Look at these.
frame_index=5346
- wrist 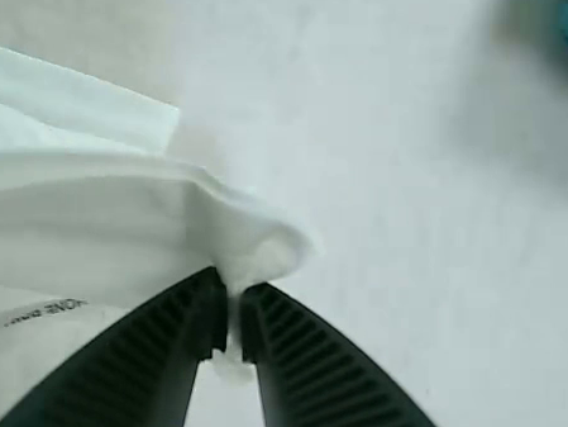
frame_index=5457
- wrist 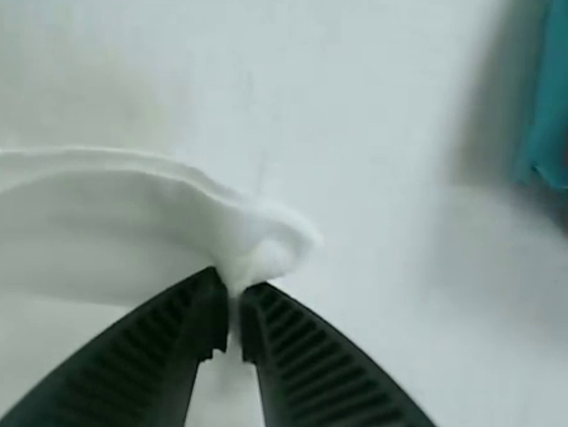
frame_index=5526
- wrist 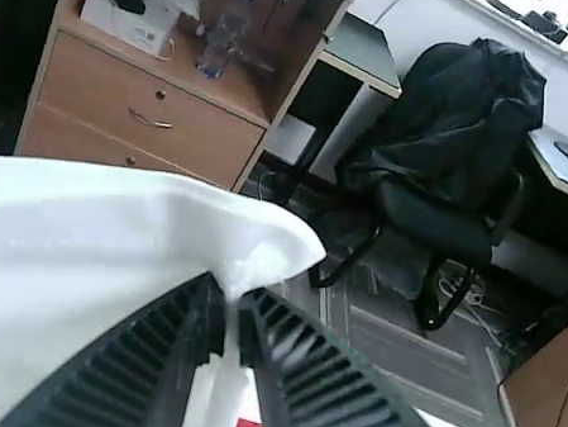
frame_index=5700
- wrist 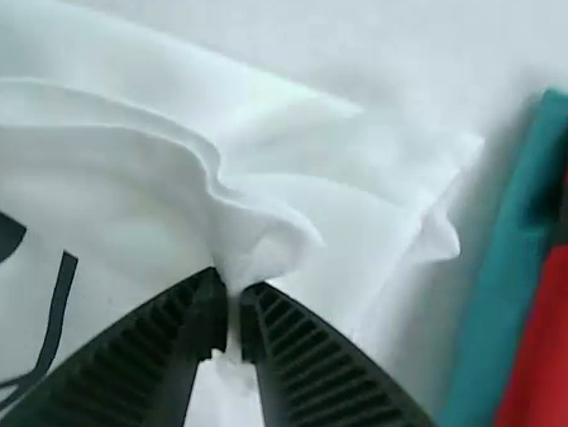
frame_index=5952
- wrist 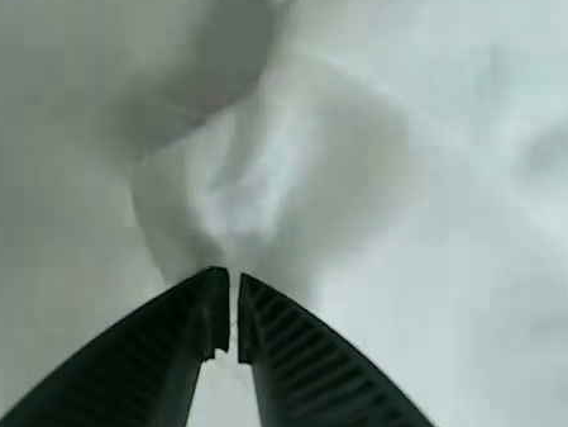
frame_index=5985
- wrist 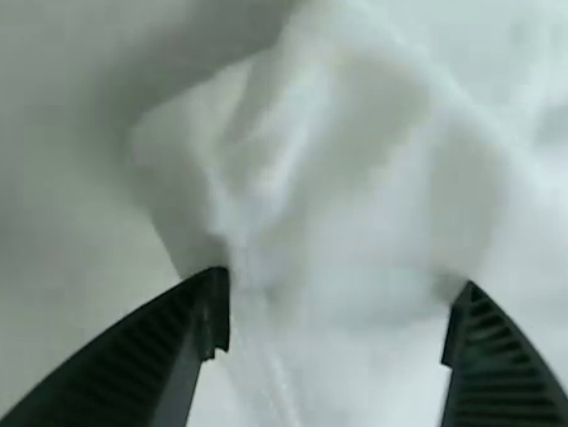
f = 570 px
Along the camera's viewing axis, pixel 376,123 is 12.6 cm out.
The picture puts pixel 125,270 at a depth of 13.5 cm.
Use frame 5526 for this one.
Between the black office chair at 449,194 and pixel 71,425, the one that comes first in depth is pixel 71,425.
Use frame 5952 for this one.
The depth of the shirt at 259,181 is 12.4 cm.
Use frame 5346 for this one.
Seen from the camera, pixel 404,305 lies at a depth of 22.7 cm.
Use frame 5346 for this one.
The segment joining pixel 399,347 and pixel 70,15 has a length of 17.4 cm.
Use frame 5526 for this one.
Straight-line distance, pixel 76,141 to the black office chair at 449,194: 122.7 cm.
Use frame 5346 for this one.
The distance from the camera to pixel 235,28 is 19.8 cm.
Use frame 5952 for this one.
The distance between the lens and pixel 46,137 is 11.8 cm.
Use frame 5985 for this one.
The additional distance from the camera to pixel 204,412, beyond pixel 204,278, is 3.2 cm.
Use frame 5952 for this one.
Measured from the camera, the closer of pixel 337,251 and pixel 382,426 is pixel 382,426.
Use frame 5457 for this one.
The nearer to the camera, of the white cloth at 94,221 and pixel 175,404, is pixel 175,404.
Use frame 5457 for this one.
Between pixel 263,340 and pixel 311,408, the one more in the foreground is pixel 311,408.
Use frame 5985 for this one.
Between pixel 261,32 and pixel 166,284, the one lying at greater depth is pixel 166,284.
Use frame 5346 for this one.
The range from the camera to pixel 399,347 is 23.1 cm.
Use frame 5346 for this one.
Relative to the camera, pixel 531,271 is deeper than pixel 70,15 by 3.7 cm.
